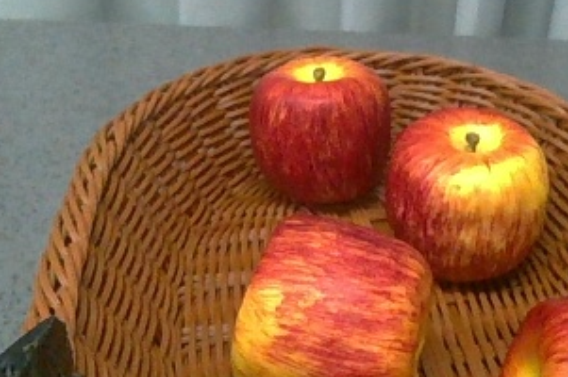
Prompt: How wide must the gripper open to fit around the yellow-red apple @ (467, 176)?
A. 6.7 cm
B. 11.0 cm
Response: A

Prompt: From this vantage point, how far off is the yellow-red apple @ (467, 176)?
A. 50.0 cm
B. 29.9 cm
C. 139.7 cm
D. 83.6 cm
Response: B

